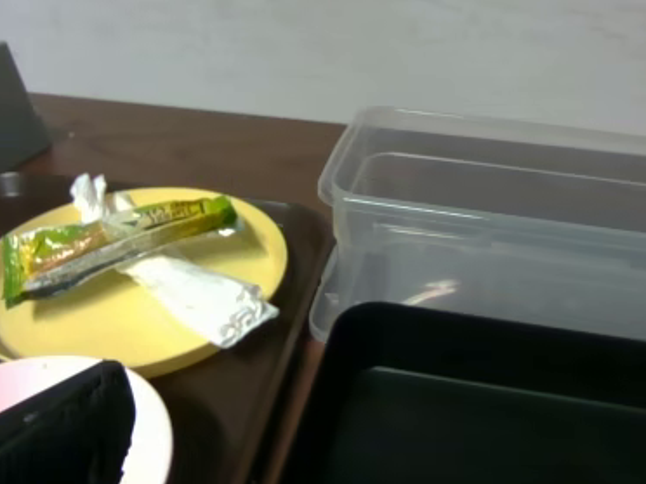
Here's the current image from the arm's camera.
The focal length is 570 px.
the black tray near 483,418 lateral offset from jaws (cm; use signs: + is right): 4.2
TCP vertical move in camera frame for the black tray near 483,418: down
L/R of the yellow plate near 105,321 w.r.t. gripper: left
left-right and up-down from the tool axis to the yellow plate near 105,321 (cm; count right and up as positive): (-17.6, -12.7)
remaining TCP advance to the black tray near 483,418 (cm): 15.3
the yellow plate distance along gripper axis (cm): 19.9
